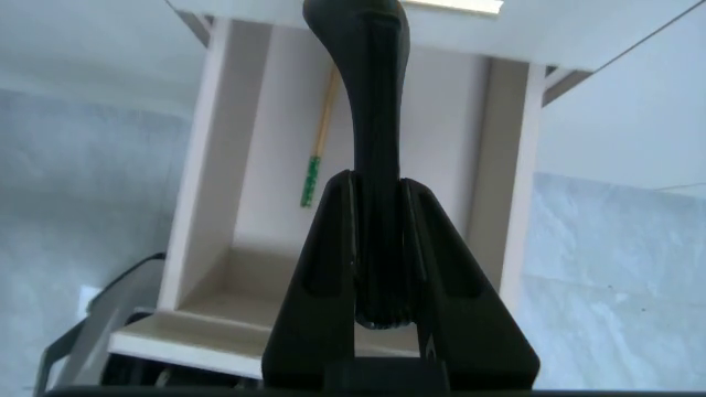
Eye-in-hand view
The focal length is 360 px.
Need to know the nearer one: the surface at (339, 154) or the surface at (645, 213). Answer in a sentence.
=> Out of the surface at (339, 154) and the surface at (645, 213), closest to the camera is the surface at (339, 154).
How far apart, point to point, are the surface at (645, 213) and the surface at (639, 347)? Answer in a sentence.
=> Measured point to point, the surface at (645, 213) and the surface at (639, 347) are 32.2 centimeters apart.
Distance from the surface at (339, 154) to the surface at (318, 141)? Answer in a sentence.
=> From the surface at (318, 141) to the surface at (339, 154) it is 3.6 centimeters.
